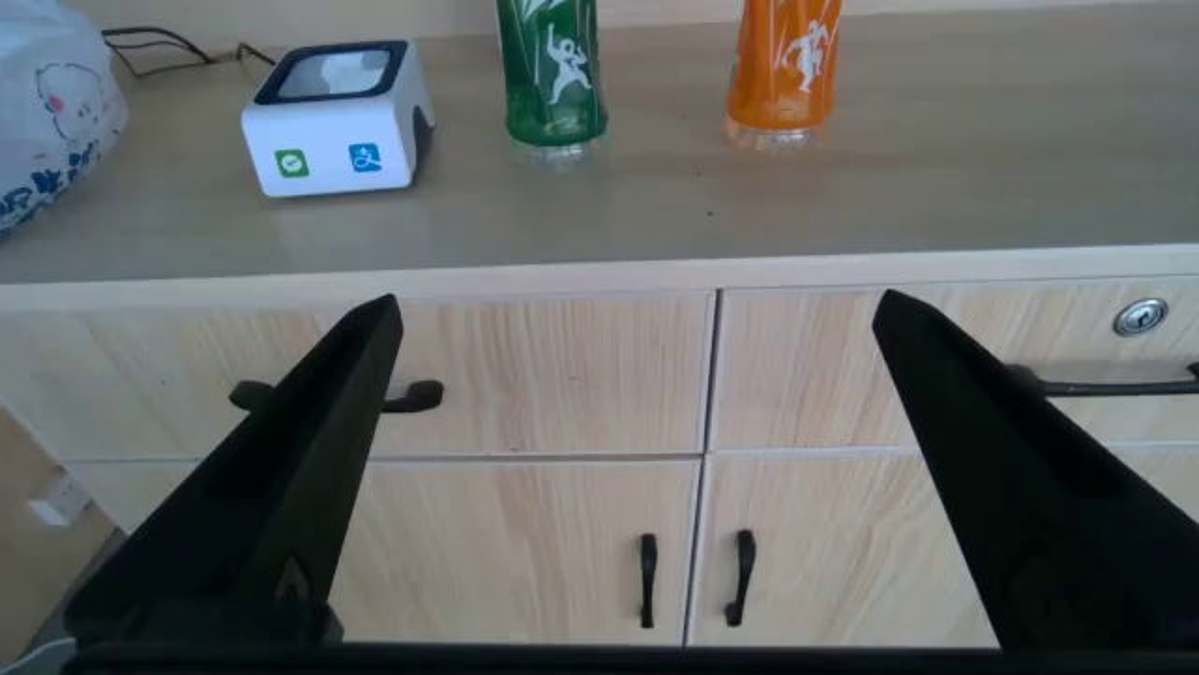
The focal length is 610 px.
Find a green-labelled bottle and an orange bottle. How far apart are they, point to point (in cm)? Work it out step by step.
Green-labelled bottle: pixel (553, 70), depth ≈ 35.5 cm
Orange bottle: pixel (784, 68), depth ≈ 36.4 cm
Offset across the image ≈ 13.7 cm
Depth offset = 36.4 − 35.5 = 0.9 cm
Distance = √(offset across the image² + depth offset²) = √(13.7² + 0.9²) = 13.7 cm
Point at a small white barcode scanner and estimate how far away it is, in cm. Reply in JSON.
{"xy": [338, 122], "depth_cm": 35.6}
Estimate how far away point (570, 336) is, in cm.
33.7
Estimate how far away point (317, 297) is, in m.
0.321
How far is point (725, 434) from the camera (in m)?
0.393
